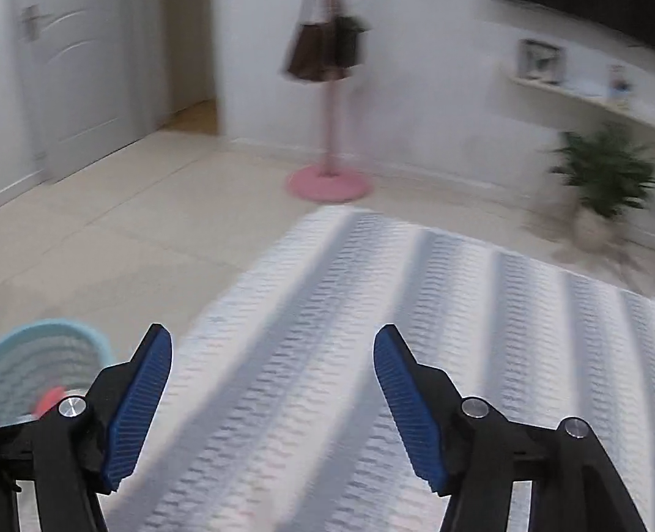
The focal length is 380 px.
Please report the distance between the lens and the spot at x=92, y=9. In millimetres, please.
About 1458 millimetres.

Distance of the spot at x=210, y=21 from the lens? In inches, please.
About 110.9 inches.

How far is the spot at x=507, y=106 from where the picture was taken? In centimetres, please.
About 138.5 centimetres.

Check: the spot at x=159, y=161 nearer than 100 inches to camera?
Yes.

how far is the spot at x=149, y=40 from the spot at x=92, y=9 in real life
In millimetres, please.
About 574 millimetres.

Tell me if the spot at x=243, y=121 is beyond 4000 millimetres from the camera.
No.

